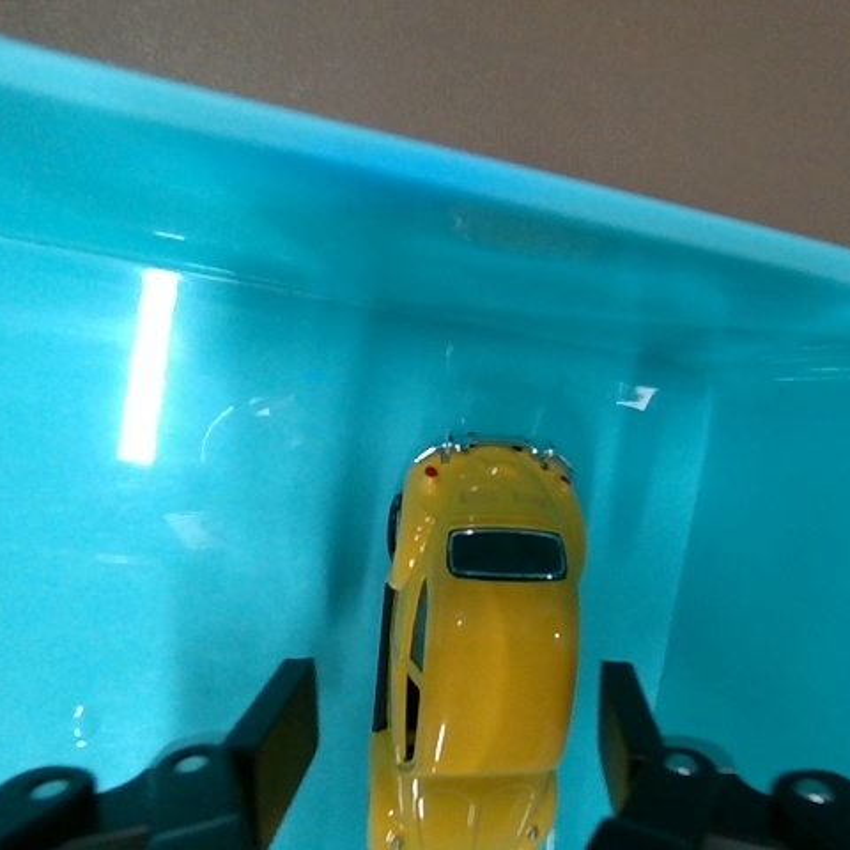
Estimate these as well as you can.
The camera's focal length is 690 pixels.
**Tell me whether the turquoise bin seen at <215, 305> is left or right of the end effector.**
left

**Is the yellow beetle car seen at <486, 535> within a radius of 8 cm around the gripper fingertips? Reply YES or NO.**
YES.

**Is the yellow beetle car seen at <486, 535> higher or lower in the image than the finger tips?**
Higher.

